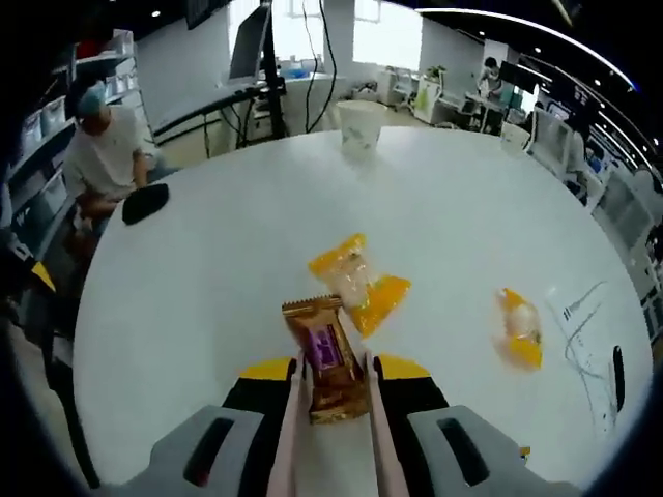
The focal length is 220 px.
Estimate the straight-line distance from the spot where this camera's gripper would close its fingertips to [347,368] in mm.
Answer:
19

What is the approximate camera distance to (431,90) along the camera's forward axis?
2.425m

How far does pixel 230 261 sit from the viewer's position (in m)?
0.192

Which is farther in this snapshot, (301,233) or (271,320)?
(301,233)

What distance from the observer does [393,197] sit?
10.01 inches

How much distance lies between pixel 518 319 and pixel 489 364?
47mm

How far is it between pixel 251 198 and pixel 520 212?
1.324 feet

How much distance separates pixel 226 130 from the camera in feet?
4.943

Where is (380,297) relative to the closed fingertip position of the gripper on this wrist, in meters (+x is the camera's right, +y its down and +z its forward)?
(0.022, -0.025, 0.029)

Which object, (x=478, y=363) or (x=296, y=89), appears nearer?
(x=478, y=363)

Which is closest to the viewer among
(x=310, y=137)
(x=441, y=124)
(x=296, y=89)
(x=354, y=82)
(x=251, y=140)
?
(x=310, y=137)

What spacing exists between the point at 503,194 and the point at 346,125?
0.286 metres

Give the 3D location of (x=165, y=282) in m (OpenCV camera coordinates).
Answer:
(-0.175, 0.027, 0.174)

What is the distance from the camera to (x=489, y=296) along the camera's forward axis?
6.59 inches

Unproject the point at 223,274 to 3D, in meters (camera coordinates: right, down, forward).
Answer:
(-0.103, 0.017, 0.182)

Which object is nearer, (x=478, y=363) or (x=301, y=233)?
(x=478, y=363)

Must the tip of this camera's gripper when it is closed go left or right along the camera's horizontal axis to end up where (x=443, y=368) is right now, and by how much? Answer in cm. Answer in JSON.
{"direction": "right", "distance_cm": 6.8}

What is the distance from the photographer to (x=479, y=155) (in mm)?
379

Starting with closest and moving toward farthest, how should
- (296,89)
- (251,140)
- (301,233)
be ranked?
1. (301,233)
2. (296,89)
3. (251,140)

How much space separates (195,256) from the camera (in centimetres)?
19.5

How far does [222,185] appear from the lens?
277mm

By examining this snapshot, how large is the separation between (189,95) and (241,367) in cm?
52.1

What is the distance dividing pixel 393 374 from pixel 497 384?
121 millimetres

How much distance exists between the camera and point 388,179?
0.280 metres

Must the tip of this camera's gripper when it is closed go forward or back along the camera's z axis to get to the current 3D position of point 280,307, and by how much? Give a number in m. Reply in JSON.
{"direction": "forward", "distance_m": 0.037}

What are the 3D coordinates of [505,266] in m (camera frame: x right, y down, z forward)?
(0.187, 0.012, 0.189)
